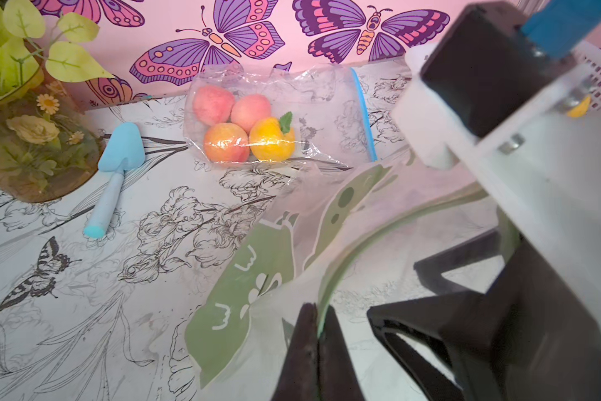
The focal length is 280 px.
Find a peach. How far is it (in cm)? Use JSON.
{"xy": [225, 137], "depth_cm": 41.8}
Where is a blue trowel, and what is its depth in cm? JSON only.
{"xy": [122, 157], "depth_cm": 45.7}
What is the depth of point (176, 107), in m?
0.547
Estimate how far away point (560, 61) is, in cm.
7.9
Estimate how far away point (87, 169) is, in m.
0.442
